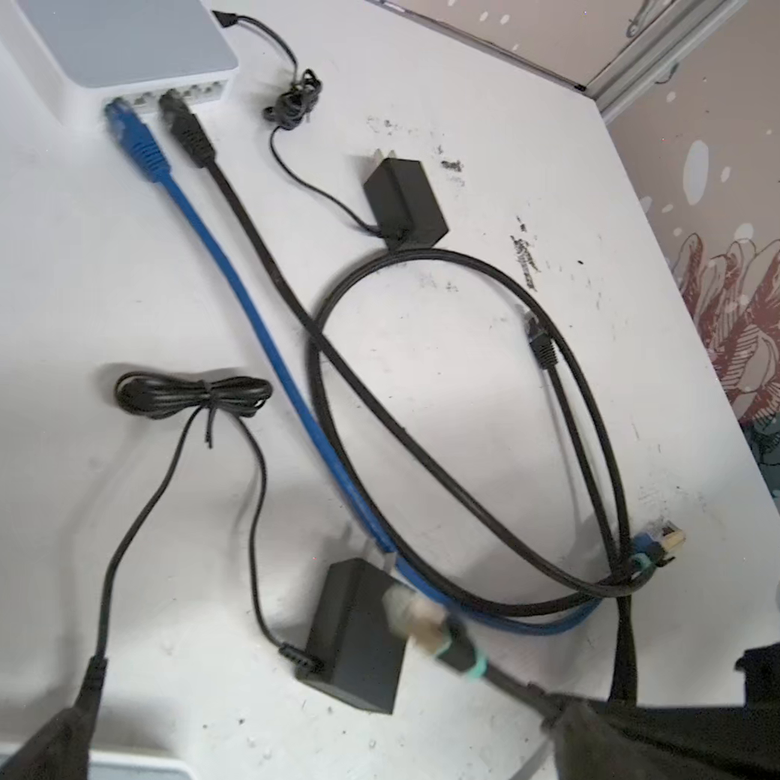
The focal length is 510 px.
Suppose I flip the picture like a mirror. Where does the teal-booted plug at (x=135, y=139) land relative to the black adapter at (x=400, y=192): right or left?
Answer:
right
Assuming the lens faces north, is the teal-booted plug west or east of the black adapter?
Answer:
west
